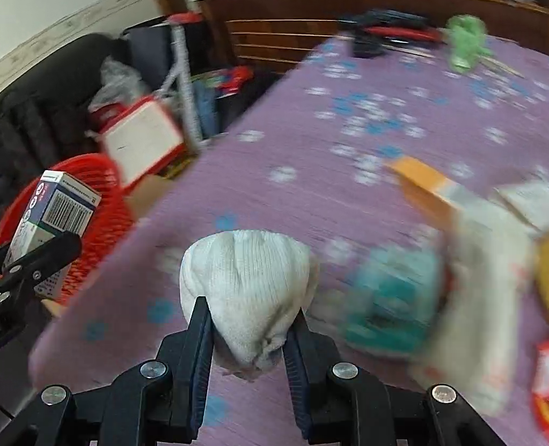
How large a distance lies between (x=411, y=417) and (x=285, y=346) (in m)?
0.048

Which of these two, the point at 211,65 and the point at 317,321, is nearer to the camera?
the point at 317,321

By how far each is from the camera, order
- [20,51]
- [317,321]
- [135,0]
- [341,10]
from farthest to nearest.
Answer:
[135,0] → [20,51] → [341,10] → [317,321]

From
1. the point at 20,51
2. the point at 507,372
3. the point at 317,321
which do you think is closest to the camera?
the point at 507,372

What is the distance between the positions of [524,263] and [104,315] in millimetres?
317

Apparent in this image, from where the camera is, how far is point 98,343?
0.240m

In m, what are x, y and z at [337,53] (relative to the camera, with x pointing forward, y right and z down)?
(0.525, 0.117, -0.299)

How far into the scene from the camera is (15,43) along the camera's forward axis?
2.898 ft

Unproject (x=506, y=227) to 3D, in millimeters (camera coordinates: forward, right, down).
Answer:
(150, 130, 3)

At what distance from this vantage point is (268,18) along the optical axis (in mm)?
948

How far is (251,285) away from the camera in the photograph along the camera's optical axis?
4.25 inches

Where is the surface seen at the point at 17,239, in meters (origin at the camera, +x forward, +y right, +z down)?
(0.161, -0.161, 0.011)

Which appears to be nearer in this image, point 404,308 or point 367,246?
point 404,308

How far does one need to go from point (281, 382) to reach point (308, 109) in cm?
33.6

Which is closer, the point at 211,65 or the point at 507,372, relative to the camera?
the point at 507,372

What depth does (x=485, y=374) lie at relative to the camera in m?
0.145

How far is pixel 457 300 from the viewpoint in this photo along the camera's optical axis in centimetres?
17.6

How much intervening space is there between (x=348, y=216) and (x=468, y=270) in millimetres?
131

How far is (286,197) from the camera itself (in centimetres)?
31.7

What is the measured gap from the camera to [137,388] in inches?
2.63

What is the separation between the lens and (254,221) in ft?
0.994

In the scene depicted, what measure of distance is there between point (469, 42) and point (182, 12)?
1.273 meters

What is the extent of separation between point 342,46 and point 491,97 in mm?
290
